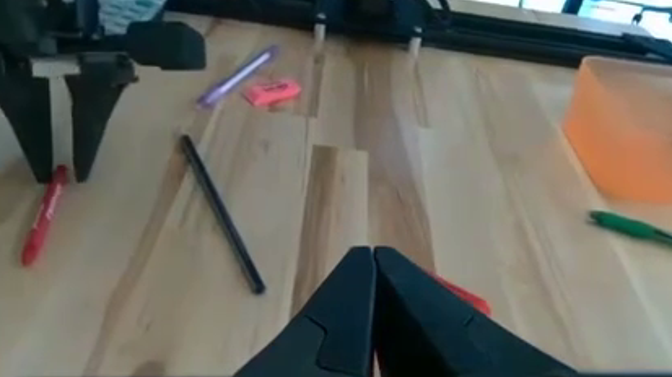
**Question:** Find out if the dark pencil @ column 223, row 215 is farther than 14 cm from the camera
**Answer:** Yep

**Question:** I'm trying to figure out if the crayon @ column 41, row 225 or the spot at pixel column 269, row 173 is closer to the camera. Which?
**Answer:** crayon @ column 41, row 225

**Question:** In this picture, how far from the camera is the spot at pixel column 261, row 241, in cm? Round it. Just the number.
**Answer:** 33

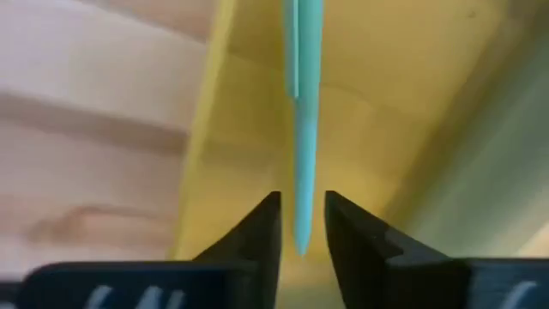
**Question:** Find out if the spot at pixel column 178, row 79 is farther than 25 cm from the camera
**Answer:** Nope

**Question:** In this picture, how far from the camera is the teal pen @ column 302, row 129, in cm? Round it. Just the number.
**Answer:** 12

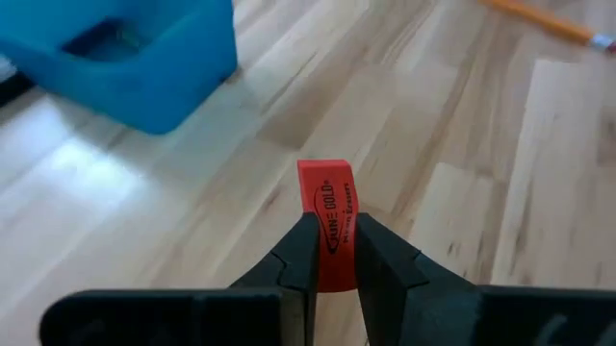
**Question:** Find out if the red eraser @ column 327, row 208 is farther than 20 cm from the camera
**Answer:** Nope

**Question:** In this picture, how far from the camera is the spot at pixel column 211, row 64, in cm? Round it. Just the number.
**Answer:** 26

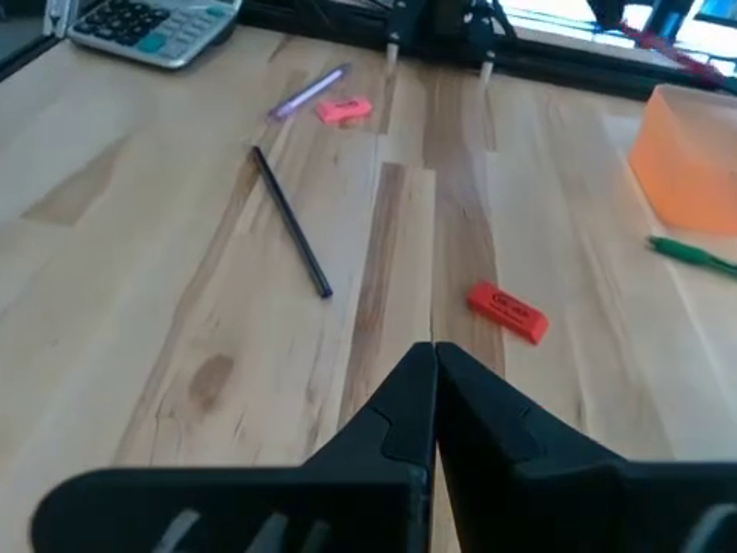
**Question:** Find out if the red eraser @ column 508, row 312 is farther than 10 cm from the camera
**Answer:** Yep

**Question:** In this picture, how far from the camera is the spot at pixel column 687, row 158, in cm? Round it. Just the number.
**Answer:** 37

